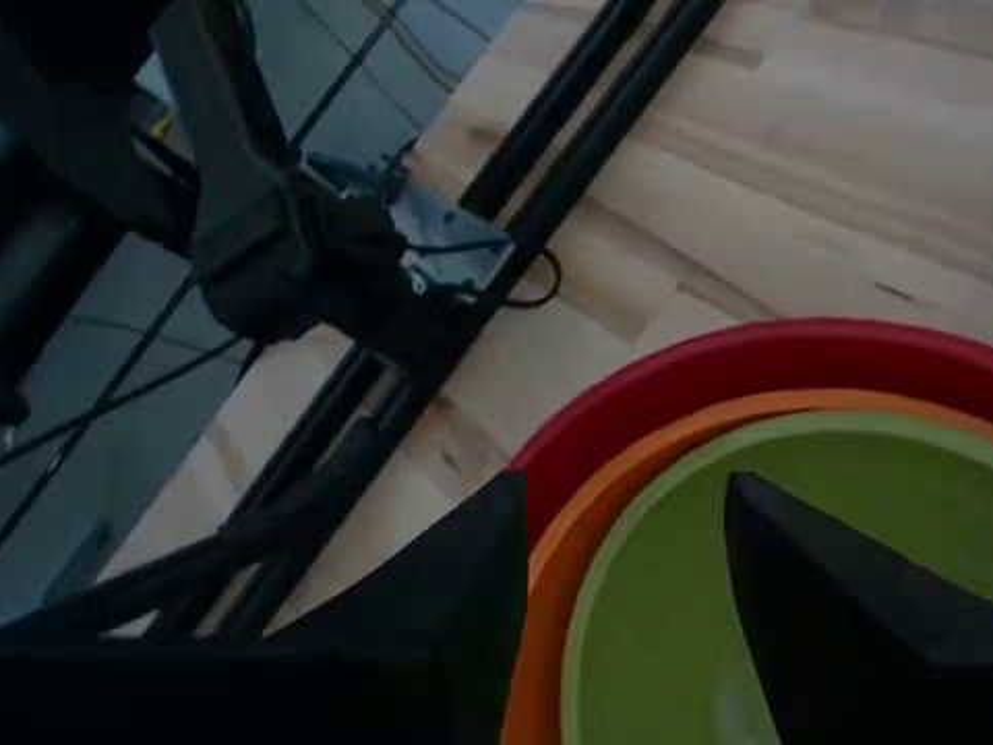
<question>how far do I still have to push forward to be even with the orange bowl near 576,530
Answer in centimetres. Just the number.</question>
<answer>12.2</answer>
<question>With 4.7 centimetres more along my pointing direction, would I still be short of the green bowl near 917,483?</question>
<answer>Yes.</answer>
<question>How far must the arm move sideways so the gripper is aligned with the green bowl near 917,483 in centimetres?</question>
<answer>right: 10.1</answer>
<question>Which horizontal and vertical shift centers the end effector on the orange bowl near 576,530 in centimetres?</question>
<answer>left: 0.7, down: 8.8</answer>
